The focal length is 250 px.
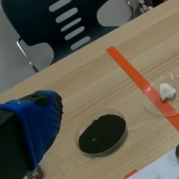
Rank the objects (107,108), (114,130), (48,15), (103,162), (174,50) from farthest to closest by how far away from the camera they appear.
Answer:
(48,15), (174,50), (107,108), (114,130), (103,162)

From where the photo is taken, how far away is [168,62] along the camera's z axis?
0.473 meters

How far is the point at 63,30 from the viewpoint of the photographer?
4.001 ft

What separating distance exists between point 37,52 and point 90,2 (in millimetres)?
346

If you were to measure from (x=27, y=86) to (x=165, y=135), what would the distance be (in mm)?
370

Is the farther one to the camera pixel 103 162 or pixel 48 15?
pixel 48 15

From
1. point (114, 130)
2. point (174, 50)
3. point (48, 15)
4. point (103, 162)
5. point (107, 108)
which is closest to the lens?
point (103, 162)

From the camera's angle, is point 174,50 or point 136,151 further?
point 174,50

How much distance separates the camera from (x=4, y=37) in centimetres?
120.2

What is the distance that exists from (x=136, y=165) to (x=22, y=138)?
28.0cm

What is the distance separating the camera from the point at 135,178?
1.083 feet

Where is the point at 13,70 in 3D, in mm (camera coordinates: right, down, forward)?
(-357, -88, 1278)

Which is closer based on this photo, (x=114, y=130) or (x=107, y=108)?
(x=114, y=130)

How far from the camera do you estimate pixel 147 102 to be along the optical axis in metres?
0.420

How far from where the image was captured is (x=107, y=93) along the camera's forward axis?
19.04 inches

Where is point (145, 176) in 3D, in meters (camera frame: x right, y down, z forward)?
(0.074, 0.117, 0.325)

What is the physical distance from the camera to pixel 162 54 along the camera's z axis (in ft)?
1.633

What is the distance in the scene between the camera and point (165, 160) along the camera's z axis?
32.9cm

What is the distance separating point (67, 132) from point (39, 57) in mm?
900

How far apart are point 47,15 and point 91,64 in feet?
2.133

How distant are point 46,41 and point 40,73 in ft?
1.960

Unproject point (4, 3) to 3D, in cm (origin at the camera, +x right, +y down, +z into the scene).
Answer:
(-32.6, -33.5, 106.2)

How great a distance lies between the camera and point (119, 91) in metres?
0.471
